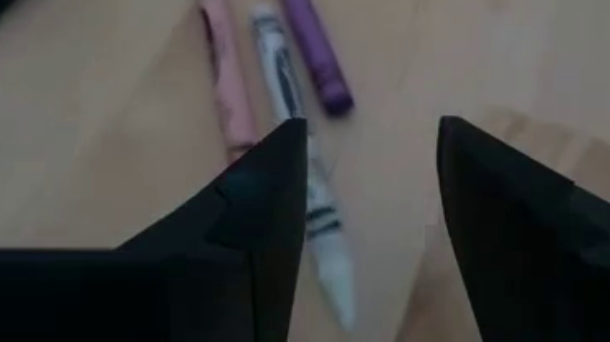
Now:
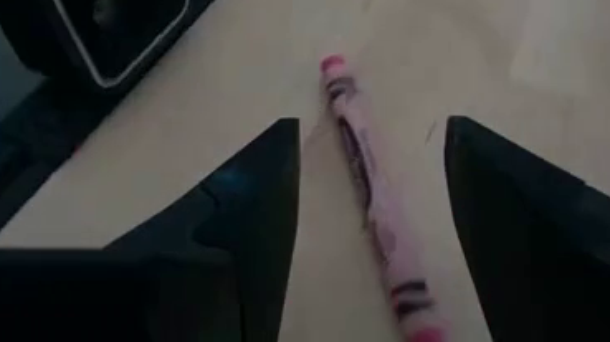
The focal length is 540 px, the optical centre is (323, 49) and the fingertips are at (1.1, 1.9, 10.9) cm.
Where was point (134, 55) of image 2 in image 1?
out of view
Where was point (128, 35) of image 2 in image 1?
out of view
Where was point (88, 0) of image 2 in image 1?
out of view
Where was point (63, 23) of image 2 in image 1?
out of view
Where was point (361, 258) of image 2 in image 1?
[209, 125]
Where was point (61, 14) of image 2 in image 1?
out of view
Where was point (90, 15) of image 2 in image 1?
out of view
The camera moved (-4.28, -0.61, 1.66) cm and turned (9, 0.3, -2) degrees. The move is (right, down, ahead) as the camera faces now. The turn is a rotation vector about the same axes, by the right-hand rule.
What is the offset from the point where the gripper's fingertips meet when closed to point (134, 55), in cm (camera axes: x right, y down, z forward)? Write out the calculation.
In image 1: out of view, so can't triangulate
Estimated depth ≈ 15.3 cm
Right of the camera = (x − centre x) × depth ÷ focal length = (134 − 323) × 15.3 ÷ 540 = -5.4 cm
Down from the camera = (y − centre y) × depth ÷ focal length = (55 − 49) × 15.3 ÷ 540 = 0.2 cm
From the fingertips = (right, down, depth) − fingertips = (-5.4, 0.2, 15.3) − (1.1, 1.9, 10.9) = (-6.5, -1.7, 4.4) cm
Between the fingers? no
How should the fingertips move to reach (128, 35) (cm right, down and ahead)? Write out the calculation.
In image 1: out of view, so can't triangulate
Estimated depth ≈ 14.9 cm
Right of the camera = (x − centre x) × depth ÷ focal length = (128 − 323) × 14.9 ÷ 540 = -5.4 cm
Down from the camera = (y − centre y) × depth ÷ focal length = (35 − 49) × 14.9 ÷ 540 = -0.4 cm
From the fingertips = (right, down, depth) − fingertips = (-5.4, -0.4, 14.9) − (1.1, 1.9, 10.9) = (-6.5, -2.3, 4.0) cm
Between the fingers? no
